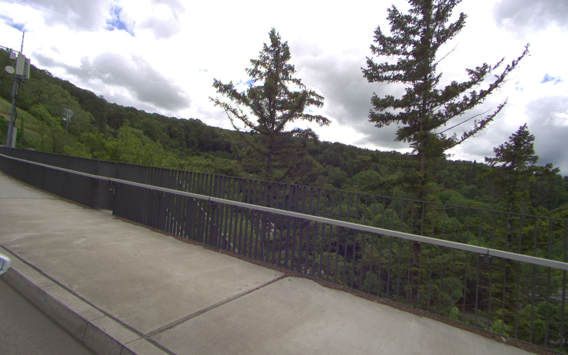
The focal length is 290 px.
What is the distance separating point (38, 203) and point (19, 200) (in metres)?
0.52

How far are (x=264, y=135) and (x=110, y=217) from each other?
9.72 m

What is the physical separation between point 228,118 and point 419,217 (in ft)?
30.2

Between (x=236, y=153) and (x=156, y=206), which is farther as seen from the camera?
(x=236, y=153)

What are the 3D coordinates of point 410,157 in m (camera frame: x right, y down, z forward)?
(4.70, -1.01, 10.94)

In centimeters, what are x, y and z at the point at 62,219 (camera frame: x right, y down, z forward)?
(-480, 70, 628)

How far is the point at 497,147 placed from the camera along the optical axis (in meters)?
9.16

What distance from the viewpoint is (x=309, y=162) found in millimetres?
16543

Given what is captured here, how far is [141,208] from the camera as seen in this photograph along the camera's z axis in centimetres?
662

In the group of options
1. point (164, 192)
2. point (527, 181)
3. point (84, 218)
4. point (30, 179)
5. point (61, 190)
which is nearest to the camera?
point (164, 192)

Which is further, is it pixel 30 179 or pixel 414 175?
pixel 30 179

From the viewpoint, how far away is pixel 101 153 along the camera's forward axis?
12.9m

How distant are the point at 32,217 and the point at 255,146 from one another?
31.6 feet

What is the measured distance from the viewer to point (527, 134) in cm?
828

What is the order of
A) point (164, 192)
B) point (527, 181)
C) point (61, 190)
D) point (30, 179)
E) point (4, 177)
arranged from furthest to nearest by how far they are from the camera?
point (4, 177)
point (30, 179)
point (61, 190)
point (527, 181)
point (164, 192)

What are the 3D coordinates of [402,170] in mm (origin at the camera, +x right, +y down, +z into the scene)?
(4197, -518, 10456)

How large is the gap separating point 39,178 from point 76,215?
220 inches

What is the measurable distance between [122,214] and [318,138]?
11.2 metres

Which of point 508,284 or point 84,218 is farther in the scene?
point 508,284

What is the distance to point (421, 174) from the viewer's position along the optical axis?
10.3 metres

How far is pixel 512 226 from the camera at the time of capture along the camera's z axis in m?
8.62

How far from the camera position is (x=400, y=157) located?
12794 mm

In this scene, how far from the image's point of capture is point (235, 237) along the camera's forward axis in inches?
1635
